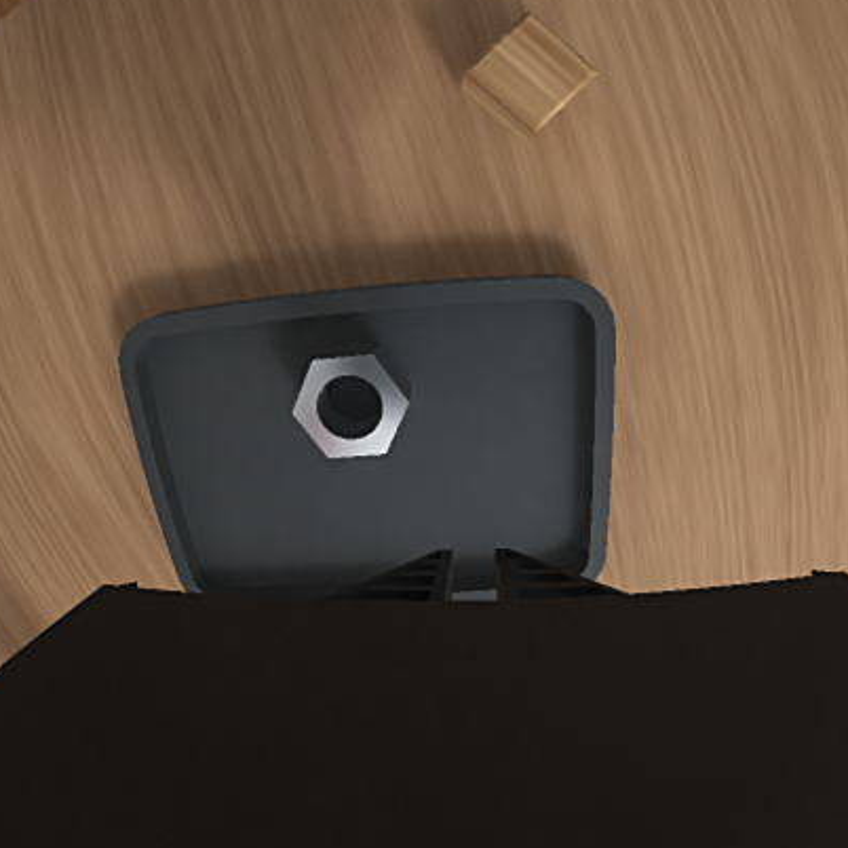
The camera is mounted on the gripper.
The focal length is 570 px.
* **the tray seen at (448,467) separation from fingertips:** 5.6 centimetres.
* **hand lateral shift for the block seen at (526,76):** Right: 1.4 centimetres.
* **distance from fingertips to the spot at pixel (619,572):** 10.0 centimetres.
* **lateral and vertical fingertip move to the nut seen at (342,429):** Left: 4.2 centimetres, then up: 2.8 centimetres.
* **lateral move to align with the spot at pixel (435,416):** Left: 1.3 centimetres.
